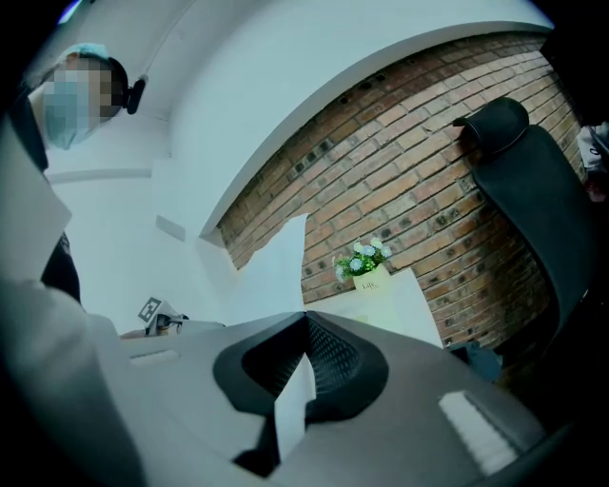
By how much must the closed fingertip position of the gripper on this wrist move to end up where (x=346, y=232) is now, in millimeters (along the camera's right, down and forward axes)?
(159, -88, 430)

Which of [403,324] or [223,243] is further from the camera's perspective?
[223,243]

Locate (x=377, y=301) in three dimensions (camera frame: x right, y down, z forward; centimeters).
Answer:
(20.6, 17.7, 38.0)

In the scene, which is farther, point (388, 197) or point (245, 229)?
point (245, 229)

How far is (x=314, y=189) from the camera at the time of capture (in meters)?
0.564

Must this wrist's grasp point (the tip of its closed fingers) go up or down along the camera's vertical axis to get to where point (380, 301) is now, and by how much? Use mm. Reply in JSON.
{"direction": "down", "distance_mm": 122}

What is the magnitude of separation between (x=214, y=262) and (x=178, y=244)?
256mm

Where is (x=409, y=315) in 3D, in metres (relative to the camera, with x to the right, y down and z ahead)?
(0.226, 0.162, 0.257)

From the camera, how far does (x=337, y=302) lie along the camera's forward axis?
1.731 feet

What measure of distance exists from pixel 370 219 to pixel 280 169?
44.9 centimetres

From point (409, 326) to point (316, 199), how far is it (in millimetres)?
512

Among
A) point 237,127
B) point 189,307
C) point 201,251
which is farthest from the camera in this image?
point 201,251

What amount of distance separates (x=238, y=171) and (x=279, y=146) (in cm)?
20.3

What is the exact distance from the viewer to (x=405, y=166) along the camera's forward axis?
39.5 cm

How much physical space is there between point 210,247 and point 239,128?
28.19 inches

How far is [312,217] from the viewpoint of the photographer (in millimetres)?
590

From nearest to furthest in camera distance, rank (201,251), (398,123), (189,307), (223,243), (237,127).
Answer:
(398,123)
(237,127)
(189,307)
(201,251)
(223,243)

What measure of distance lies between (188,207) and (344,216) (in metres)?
0.971

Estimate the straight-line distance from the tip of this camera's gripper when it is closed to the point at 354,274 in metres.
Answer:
0.391

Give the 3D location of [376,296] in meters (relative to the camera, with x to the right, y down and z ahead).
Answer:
(0.217, 0.171, 0.410)

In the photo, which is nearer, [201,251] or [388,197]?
[388,197]

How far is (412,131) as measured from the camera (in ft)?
1.158

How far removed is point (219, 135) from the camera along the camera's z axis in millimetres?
563

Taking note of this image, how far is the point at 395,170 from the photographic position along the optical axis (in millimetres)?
415

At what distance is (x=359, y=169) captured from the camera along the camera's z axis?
47.1 centimetres

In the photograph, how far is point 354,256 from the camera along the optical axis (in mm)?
472

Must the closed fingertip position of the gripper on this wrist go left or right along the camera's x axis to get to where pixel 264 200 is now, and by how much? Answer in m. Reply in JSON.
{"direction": "left", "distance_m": 0.208}
